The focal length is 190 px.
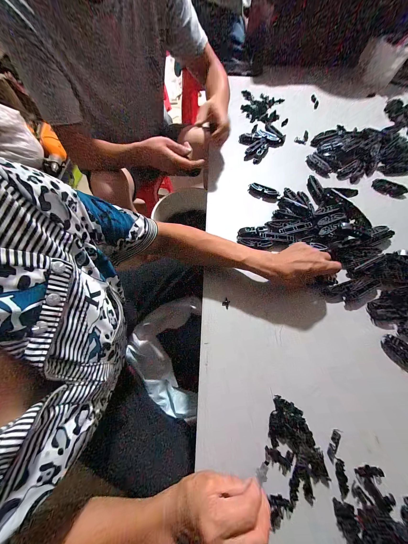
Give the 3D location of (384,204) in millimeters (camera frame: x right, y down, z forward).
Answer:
(475, -179, 495)

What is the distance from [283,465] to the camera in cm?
27.1

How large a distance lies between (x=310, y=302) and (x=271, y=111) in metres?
0.690

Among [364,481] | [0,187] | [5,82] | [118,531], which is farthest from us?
[5,82]

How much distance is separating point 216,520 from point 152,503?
0.105 m

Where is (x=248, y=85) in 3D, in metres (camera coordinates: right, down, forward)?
(0.189, -0.797, 0.802)

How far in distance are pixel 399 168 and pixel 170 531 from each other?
892mm

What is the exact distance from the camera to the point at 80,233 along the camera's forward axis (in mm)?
212

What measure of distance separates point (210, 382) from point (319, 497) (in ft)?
0.657

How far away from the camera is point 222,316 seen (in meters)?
0.367

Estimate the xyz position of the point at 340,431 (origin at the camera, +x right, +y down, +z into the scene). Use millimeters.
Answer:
(208, 242, 285)

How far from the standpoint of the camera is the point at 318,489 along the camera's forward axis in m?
0.261

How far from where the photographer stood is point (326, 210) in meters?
0.429

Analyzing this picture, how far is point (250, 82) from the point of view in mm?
796

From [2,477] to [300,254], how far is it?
41.9 cm

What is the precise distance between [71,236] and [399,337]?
1.760 ft

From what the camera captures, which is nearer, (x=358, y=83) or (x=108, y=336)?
(x=108, y=336)

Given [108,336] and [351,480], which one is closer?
[108,336]

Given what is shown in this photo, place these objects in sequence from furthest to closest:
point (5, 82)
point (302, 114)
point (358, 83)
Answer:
point (5, 82) → point (358, 83) → point (302, 114)

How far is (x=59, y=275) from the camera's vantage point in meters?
0.182

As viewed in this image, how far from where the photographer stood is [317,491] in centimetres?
26.0

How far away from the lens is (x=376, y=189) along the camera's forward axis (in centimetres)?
51.0

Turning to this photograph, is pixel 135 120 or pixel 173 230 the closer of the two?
pixel 173 230
